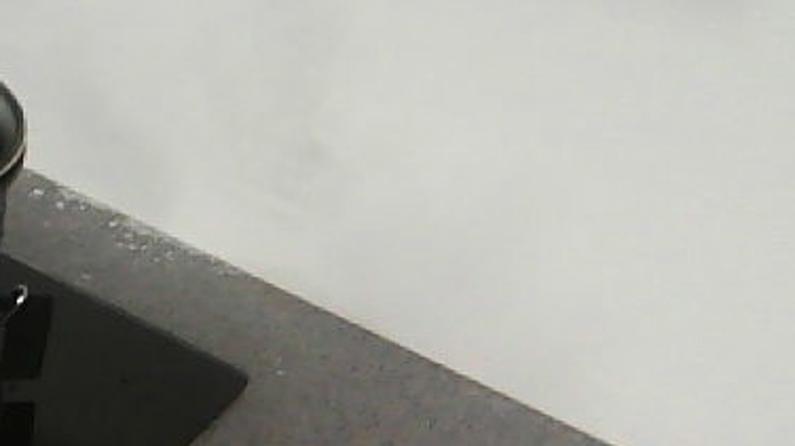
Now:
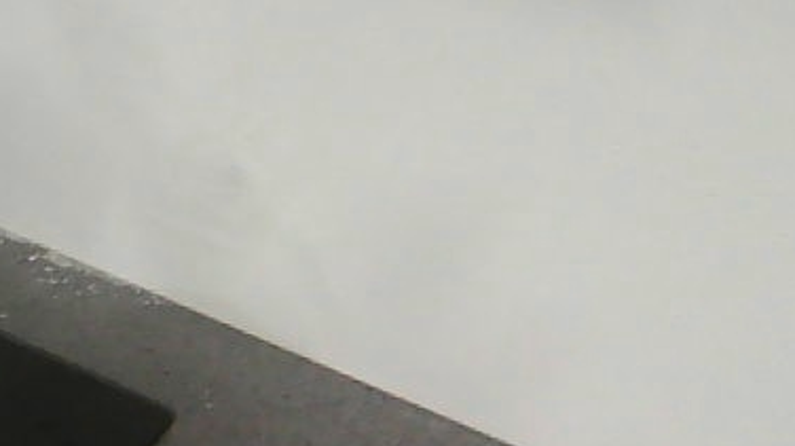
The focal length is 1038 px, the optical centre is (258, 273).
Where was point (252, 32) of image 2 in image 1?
[340, 12]
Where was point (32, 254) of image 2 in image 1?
[112, 220]
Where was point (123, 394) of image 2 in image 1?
[200, 356]
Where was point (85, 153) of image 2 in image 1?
[169, 125]
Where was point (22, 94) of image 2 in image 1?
[111, 65]
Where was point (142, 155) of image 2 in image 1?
[225, 128]
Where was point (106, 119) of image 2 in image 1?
[192, 92]
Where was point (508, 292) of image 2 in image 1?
[580, 276]
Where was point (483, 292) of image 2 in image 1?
[554, 275]
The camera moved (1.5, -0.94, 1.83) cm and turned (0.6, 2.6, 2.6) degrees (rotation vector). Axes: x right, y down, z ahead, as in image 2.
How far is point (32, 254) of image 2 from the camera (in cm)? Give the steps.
Match in image 1: (112, 220)
Lens distortion: small
Corrected for the turn = (112, 220) rotated by (-0.6, -2.6, -2.6) degrees = (62, 238)
Shift in x = 62 - 32 = 30 px
Pixels from centre = 62 - 258 = -196 px
Depth = (focal length * move right - pixels from centre * move ahead) / shift = (1038 * 1.5 - (-196) * 1.83) / 30 = (1557 - (-358.68)) / 30 = 1915.68 / 30 = 63.9 cm
